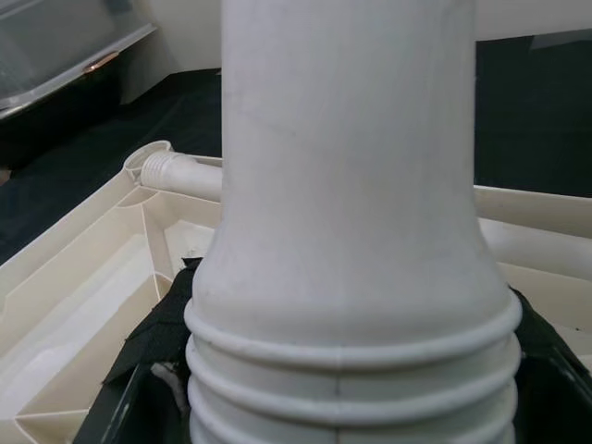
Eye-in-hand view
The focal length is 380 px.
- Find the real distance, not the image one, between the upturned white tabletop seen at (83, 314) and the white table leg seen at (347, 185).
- Going straight from the upturned white tabletop seen at (83, 314) to the white table leg seen at (347, 185) covers 29.1cm.
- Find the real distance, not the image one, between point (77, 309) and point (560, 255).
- Going straight from point (77, 309) to point (560, 255) covers 31.7cm.
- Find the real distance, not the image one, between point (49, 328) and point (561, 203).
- Going straight from point (49, 328) to point (561, 203) covers 34.6cm.
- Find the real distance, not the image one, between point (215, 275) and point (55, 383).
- Going straight from point (215, 275) to point (55, 383) covers 22.8cm.
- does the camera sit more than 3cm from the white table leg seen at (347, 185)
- yes
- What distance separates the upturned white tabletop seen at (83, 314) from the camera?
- The camera sees the upturned white tabletop seen at (83, 314) at a depth of 28.0cm.
